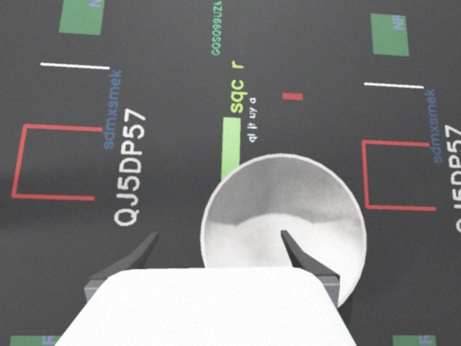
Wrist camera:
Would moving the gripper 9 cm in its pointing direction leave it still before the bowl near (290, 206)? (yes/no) No
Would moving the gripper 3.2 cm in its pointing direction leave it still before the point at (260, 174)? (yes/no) Yes
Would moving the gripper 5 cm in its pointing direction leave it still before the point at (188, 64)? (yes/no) Yes
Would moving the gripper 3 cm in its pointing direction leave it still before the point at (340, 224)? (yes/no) Yes
